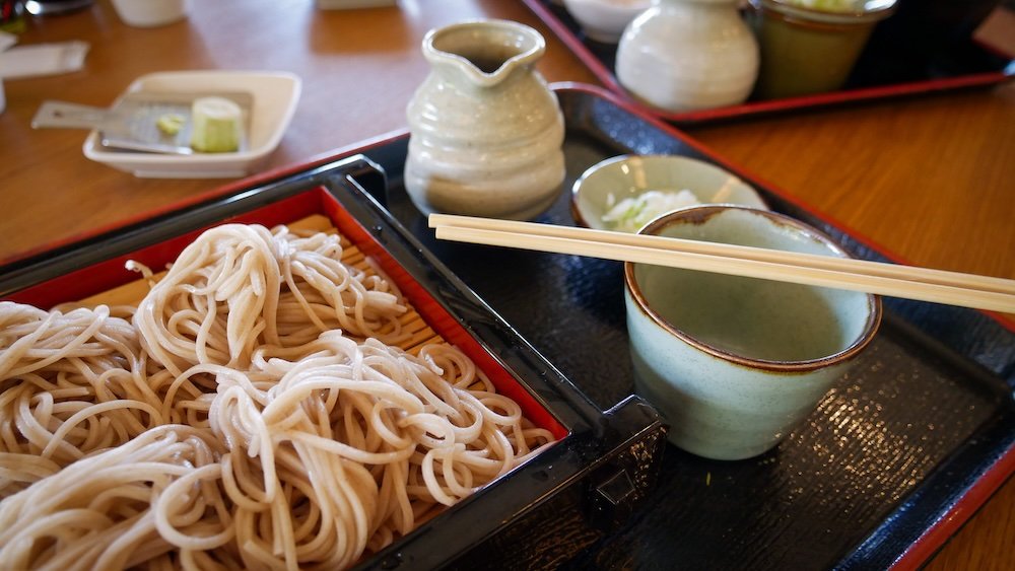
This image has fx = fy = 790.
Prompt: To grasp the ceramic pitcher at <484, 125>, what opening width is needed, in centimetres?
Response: 8.2

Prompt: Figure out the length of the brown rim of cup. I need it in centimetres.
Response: 8.2

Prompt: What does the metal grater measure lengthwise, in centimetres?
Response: 11.7

